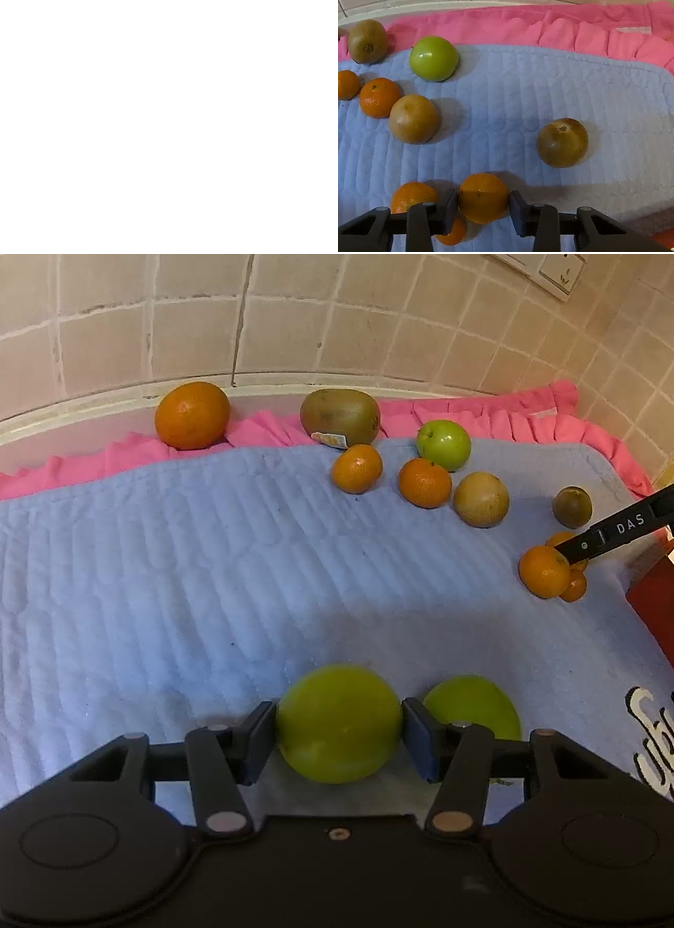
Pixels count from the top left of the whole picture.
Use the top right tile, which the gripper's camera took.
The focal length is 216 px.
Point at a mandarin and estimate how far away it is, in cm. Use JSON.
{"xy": [483, 196], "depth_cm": 13.2}
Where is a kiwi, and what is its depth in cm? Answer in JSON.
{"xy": [368, 40], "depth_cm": 18.8}
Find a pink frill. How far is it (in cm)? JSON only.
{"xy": [569, 26], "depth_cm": 21.8}
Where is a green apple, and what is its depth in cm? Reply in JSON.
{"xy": [433, 57], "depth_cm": 18.6}
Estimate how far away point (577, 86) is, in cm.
21.4
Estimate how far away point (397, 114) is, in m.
0.17
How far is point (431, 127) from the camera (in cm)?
17.6
